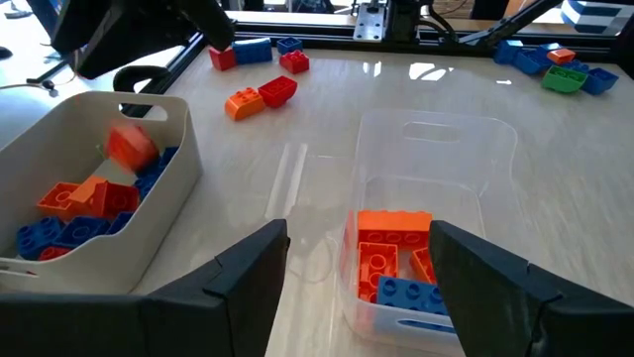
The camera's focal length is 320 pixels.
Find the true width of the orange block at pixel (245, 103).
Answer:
Around 1.5 in
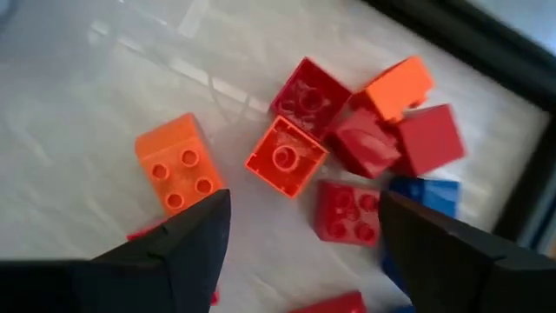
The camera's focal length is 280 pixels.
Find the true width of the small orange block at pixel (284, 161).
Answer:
Around 1.2 in
